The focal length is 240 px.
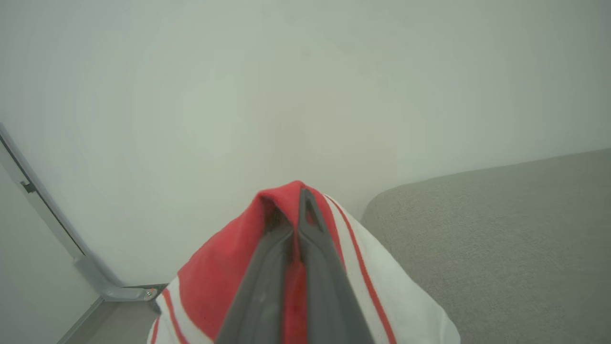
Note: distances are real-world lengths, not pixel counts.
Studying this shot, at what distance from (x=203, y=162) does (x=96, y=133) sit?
0.28 meters

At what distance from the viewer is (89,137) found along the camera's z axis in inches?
21.98

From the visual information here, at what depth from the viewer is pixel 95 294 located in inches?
29.38

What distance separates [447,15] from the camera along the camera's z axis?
389 mm

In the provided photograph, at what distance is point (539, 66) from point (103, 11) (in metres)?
0.84

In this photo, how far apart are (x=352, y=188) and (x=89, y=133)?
662 millimetres

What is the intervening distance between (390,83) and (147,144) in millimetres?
567

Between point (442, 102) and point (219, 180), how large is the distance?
528mm

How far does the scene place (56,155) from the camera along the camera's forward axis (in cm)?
59.1

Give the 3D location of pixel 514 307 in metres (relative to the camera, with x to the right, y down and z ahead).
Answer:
(0.203, 0.114, 0.216)

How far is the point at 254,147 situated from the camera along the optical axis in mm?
538

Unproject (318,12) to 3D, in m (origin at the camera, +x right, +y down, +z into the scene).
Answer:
(0.022, -0.318, 0.406)

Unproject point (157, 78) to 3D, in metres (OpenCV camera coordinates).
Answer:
(-0.315, -0.239, 0.482)

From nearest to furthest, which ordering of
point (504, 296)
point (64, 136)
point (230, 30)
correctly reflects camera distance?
point (504, 296) < point (230, 30) < point (64, 136)

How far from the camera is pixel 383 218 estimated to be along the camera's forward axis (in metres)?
0.42

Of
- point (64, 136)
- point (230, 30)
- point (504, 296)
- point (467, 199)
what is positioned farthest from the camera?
point (64, 136)

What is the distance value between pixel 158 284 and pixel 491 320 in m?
0.92

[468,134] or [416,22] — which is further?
[468,134]

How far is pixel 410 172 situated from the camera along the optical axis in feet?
1.75

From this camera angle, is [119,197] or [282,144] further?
[119,197]

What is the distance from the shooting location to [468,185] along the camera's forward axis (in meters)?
0.40

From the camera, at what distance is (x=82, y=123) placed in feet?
1.78

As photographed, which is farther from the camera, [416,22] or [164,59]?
[164,59]
